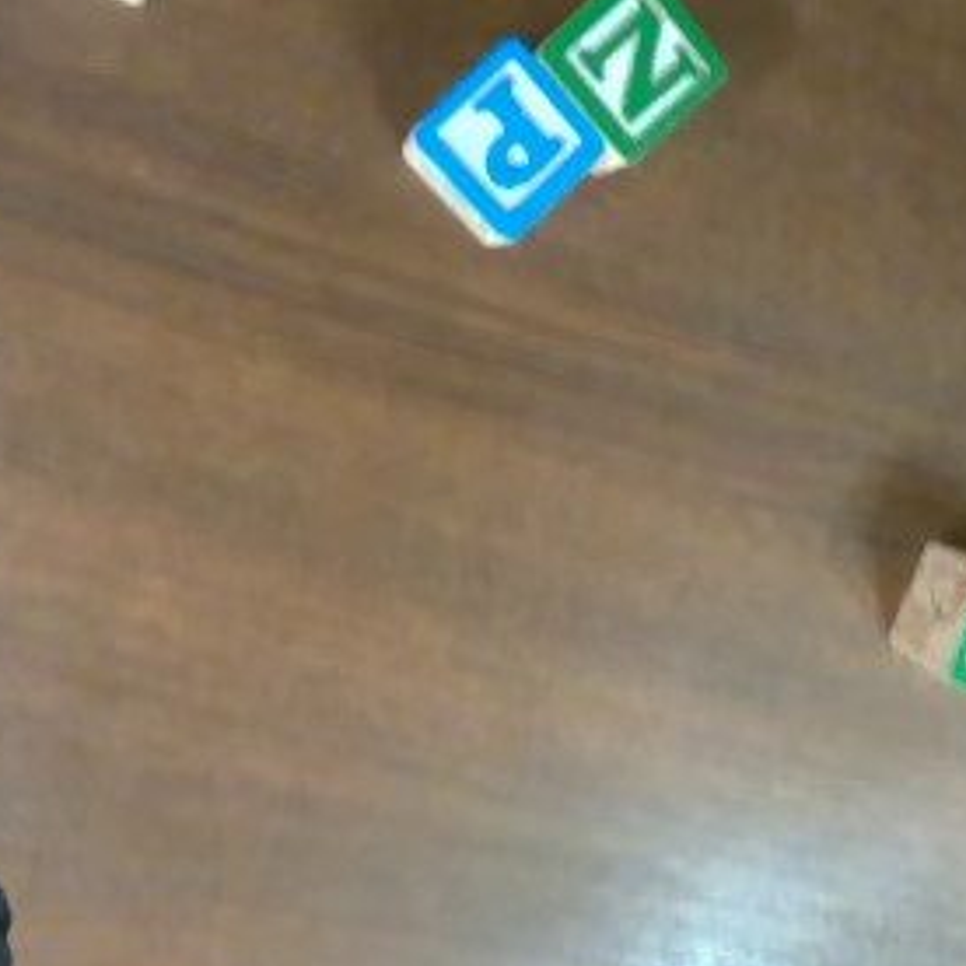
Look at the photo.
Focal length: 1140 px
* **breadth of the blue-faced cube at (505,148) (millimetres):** 33
